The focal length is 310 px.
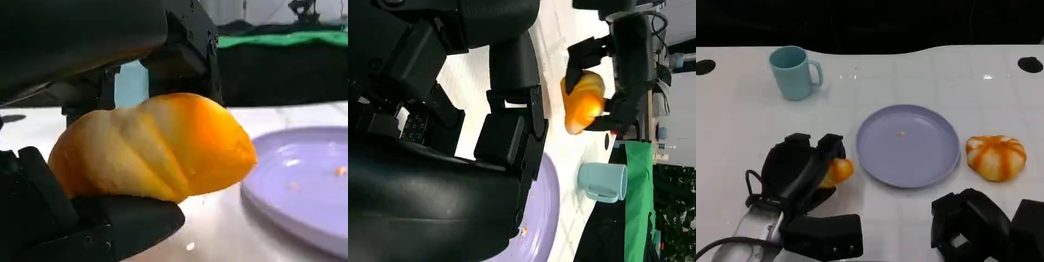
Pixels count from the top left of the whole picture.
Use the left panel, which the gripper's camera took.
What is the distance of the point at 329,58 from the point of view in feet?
2.437

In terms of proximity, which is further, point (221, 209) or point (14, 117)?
point (14, 117)

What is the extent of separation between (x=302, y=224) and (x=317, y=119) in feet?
1.008

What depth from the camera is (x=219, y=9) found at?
1917mm

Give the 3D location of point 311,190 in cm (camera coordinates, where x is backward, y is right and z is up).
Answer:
(-24.1, 10.9, -4.7)

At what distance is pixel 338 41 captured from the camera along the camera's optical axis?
73.3 centimetres

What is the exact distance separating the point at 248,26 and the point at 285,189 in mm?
940

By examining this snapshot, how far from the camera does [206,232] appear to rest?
0.666 feet

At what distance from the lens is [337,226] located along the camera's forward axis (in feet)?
0.649

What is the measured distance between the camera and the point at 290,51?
752 mm

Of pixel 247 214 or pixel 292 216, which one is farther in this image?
pixel 247 214

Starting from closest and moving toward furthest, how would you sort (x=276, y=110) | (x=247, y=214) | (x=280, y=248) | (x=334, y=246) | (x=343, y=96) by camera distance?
(x=334, y=246) < (x=280, y=248) < (x=247, y=214) < (x=276, y=110) < (x=343, y=96)

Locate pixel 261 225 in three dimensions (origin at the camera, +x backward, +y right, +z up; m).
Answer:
(-0.208, 0.060, -0.064)

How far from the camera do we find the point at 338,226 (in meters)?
0.197

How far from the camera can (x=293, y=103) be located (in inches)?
30.39

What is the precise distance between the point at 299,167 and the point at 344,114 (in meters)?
0.228

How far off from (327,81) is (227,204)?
64.9cm
